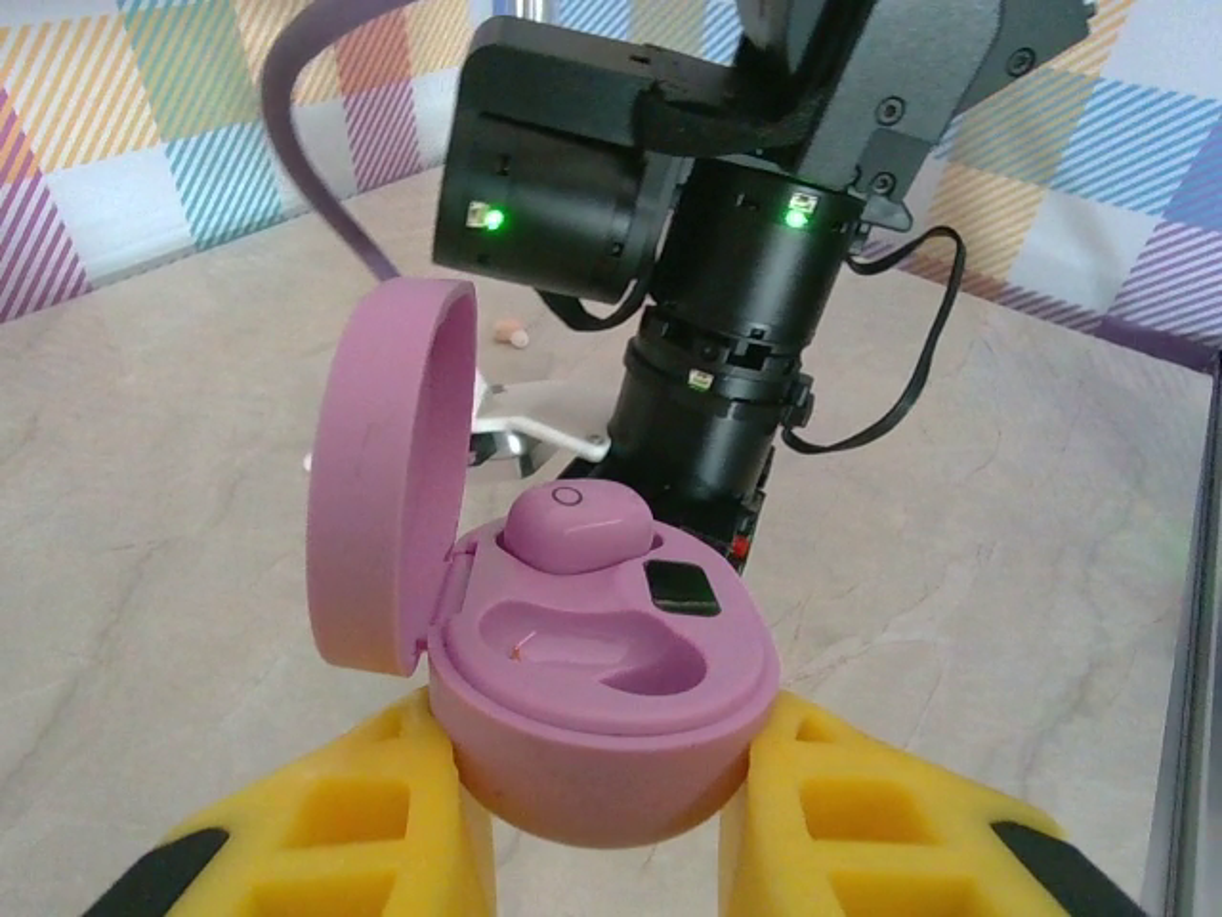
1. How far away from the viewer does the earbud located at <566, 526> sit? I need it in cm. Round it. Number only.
10
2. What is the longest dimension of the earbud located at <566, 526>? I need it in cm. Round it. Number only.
2
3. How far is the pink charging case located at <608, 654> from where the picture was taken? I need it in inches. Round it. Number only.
3
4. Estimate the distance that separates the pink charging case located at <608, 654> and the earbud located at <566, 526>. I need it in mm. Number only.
18
